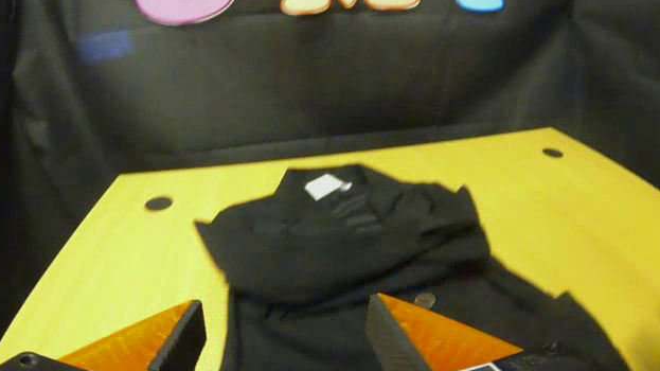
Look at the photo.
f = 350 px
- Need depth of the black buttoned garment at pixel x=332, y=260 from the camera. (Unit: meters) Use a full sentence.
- The picture puts the black buttoned garment at pixel x=332, y=260 at a depth of 0.338 meters.
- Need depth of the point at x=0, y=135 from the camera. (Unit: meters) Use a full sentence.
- The picture puts the point at x=0, y=135 at a depth of 0.459 meters.
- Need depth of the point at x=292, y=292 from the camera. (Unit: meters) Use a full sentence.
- The picture puts the point at x=292, y=292 at a depth of 0.302 meters.
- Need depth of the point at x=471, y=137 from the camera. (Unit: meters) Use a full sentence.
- The picture puts the point at x=471, y=137 at a depth of 0.930 meters.
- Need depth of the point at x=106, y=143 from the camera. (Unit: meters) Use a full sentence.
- The picture puts the point at x=106, y=143 at a depth of 0.722 meters.
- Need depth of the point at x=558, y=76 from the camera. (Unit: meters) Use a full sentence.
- The picture puts the point at x=558, y=76 at a depth of 0.859 meters.
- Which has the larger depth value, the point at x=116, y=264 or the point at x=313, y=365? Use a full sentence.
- Looking at the point at x=116, y=264 and the point at x=313, y=365, the one further back is the point at x=116, y=264.
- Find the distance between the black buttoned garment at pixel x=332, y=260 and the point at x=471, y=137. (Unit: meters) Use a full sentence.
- The black buttoned garment at pixel x=332, y=260 and the point at x=471, y=137 are 0.764 meters apart.
